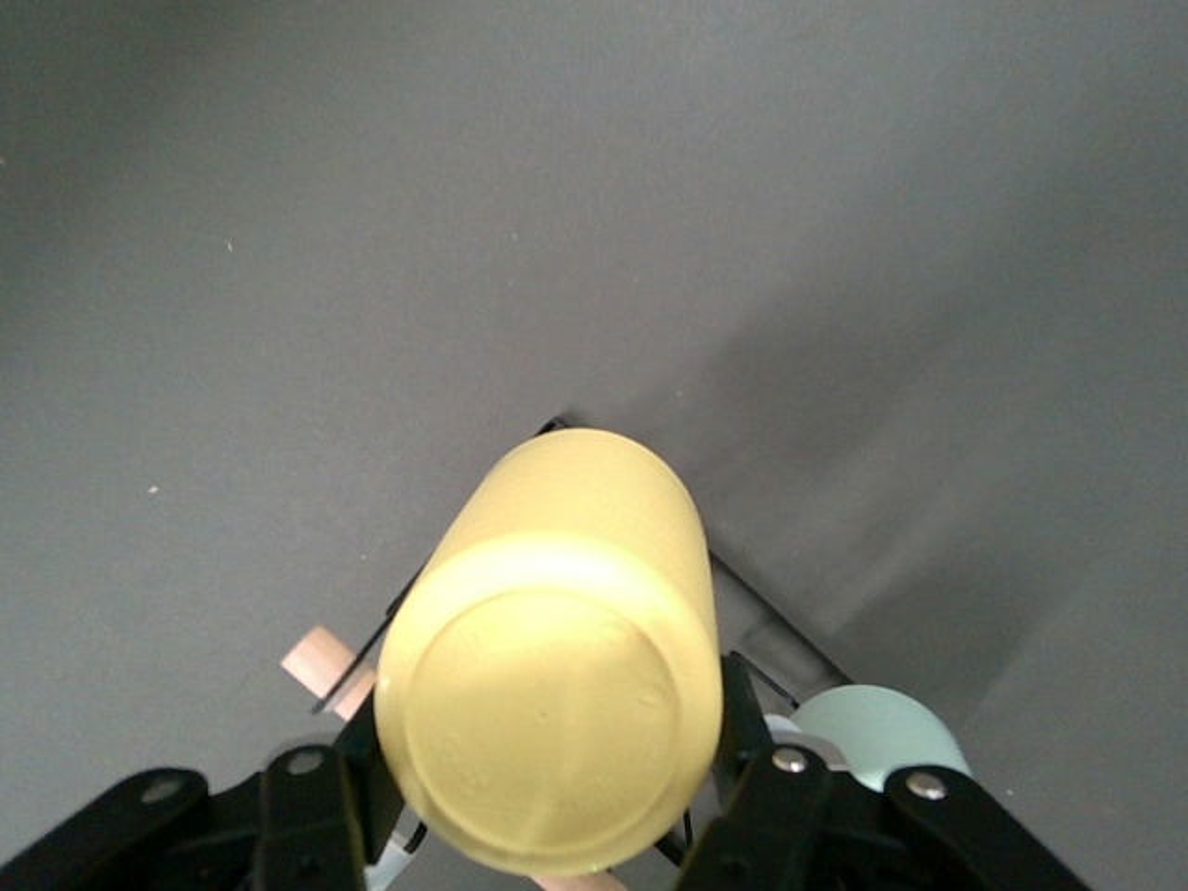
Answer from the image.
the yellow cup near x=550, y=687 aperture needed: 58 millimeters.
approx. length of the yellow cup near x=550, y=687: 88 millimeters.
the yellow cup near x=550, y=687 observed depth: 117 millimeters.
